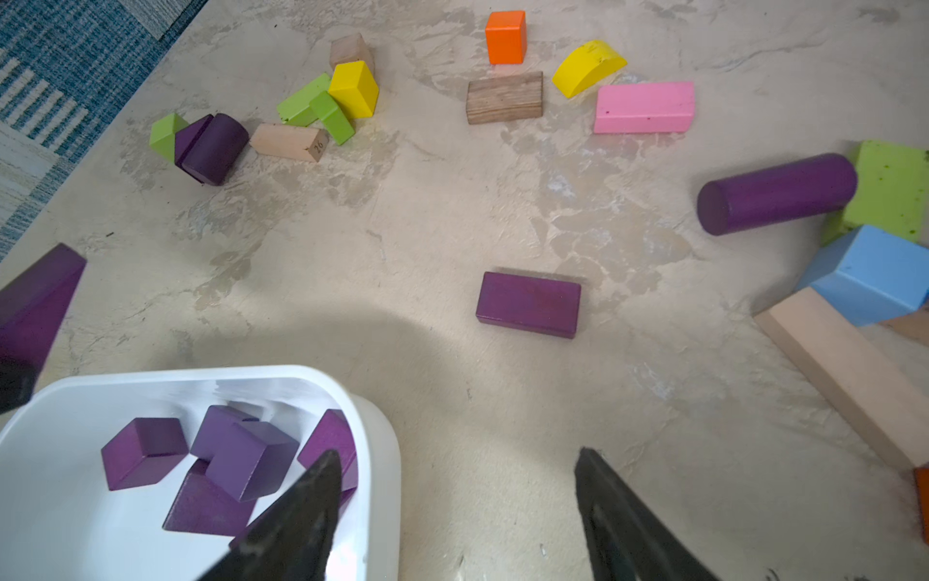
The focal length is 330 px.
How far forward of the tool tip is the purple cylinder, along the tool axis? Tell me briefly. About 0.114m.
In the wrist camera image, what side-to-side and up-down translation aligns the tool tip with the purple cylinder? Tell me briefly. Approximately 0.166m to the right and 0.053m up.
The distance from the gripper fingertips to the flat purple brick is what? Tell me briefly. Around 0.117m, I'd say.
